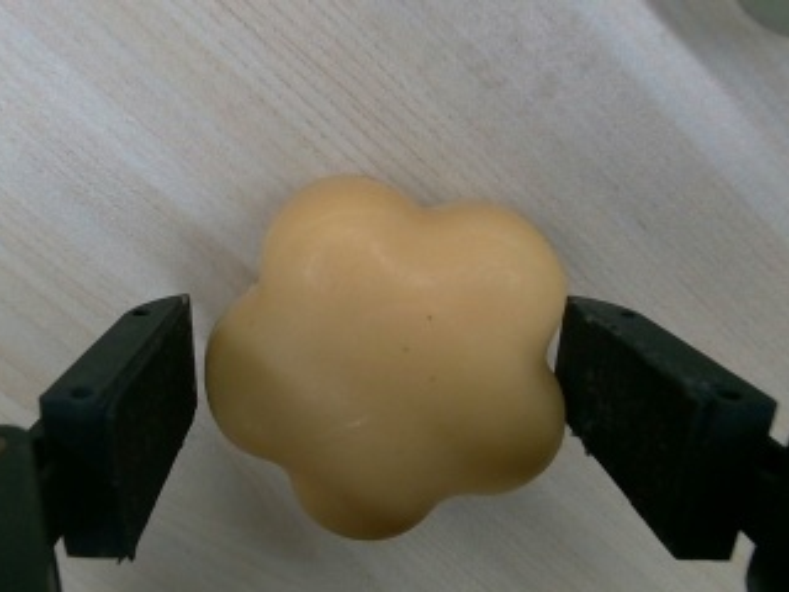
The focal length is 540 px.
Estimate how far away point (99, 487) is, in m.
0.064
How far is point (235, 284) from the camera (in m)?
0.118
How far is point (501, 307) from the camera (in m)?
0.083
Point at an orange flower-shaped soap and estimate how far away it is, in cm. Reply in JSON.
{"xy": [383, 386], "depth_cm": 8.7}
